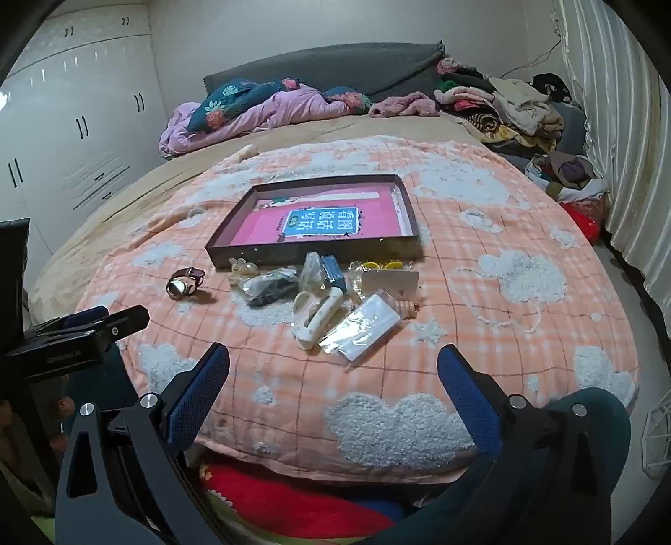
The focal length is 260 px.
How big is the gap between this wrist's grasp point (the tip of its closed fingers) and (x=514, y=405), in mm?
90

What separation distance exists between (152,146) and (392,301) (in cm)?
300.6

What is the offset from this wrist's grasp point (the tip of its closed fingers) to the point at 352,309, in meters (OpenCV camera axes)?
(0.021, 0.001, 0.158)

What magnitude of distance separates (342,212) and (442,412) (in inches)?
13.60

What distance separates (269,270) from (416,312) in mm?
202

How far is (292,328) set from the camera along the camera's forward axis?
0.924ft

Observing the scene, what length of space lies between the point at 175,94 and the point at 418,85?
98.69 inches

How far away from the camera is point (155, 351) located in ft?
0.916

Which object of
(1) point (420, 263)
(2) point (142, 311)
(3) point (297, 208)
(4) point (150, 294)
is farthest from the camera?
(3) point (297, 208)

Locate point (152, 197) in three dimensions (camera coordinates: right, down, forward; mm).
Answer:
(-699, -301, 782)

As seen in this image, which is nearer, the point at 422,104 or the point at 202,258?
the point at 202,258

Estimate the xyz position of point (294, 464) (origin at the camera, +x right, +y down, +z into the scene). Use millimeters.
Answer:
(-42, 202, 219)

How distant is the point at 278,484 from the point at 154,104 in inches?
129.61

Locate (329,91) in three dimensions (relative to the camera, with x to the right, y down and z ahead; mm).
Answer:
(-26, -1228, 1396)

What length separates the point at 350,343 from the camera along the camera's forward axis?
0.797ft

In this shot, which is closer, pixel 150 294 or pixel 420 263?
pixel 420 263

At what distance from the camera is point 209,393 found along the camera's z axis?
0.291 ft

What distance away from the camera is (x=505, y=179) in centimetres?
50.6

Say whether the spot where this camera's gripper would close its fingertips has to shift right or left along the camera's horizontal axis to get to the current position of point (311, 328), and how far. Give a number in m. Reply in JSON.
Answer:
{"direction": "left", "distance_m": 0.023}

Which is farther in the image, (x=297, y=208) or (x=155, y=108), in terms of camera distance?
(x=155, y=108)

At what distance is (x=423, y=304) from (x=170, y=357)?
0.319 metres

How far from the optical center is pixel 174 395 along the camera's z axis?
7.1cm

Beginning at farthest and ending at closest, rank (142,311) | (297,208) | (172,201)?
(172,201), (297,208), (142,311)

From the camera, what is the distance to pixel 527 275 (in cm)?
28.2

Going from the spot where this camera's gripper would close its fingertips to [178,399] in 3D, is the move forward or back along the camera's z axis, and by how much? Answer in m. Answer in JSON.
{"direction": "back", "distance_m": 0.059}

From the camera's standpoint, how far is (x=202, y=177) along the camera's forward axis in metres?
0.764

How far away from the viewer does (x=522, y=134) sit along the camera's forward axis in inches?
45.06
